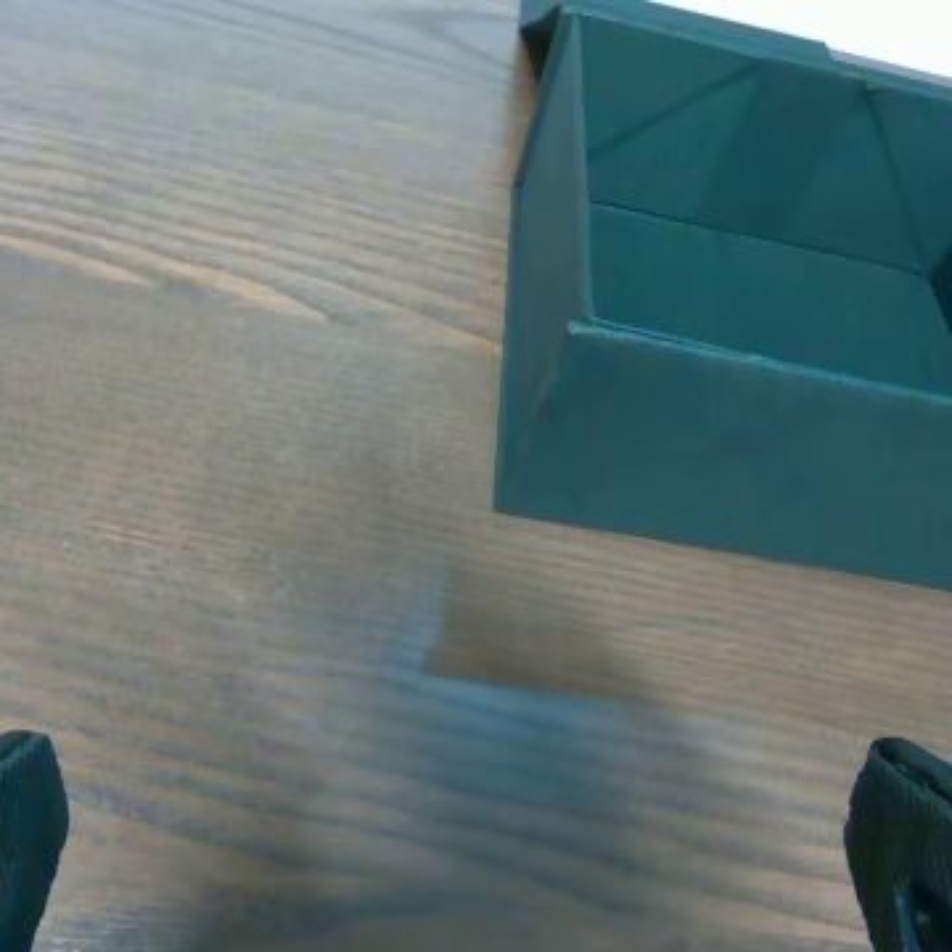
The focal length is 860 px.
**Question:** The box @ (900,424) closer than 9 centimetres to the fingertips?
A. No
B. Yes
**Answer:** A.

